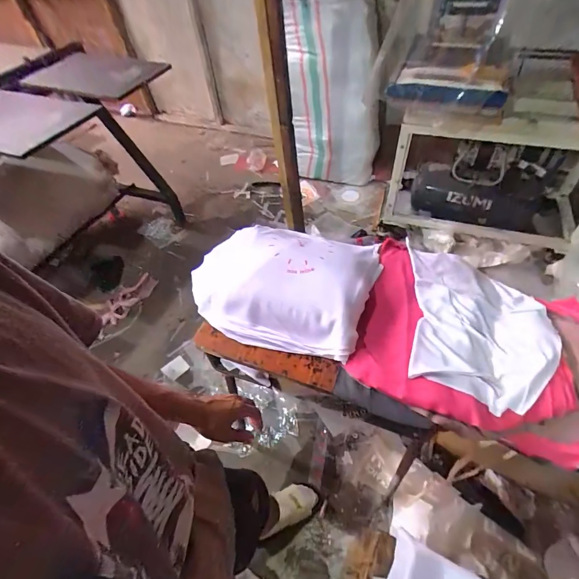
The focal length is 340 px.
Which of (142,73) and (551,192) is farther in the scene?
(551,192)

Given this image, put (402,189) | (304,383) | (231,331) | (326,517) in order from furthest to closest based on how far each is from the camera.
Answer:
(402,189) → (326,517) → (231,331) → (304,383)

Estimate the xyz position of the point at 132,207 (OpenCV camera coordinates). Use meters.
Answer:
(-1.023, -0.534, 2.234)

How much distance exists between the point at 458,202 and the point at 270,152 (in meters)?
1.488

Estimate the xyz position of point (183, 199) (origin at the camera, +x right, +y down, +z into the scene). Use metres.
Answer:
(-0.750, -0.631, 2.409)

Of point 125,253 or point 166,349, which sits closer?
point 166,349

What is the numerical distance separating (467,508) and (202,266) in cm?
113.6

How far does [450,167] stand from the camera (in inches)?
74.94

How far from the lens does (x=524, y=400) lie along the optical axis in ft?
2.254

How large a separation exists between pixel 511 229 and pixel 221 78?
2198 mm

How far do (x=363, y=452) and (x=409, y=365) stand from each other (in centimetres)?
78.0

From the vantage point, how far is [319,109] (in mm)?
2012

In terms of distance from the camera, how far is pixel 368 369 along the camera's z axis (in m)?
0.740

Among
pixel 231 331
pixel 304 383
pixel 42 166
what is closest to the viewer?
pixel 304 383

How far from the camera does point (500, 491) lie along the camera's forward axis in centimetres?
119.9

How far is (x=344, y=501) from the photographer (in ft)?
4.108

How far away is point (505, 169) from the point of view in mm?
1764

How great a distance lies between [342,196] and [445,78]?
1.150 m

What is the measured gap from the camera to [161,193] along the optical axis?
215.3 centimetres

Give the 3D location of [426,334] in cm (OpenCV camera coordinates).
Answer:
(30.6, 10.0, 76.2)

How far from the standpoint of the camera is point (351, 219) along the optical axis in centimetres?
226.8

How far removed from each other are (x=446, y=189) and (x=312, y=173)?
1.045 m

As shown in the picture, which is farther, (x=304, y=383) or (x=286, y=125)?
(x=286, y=125)
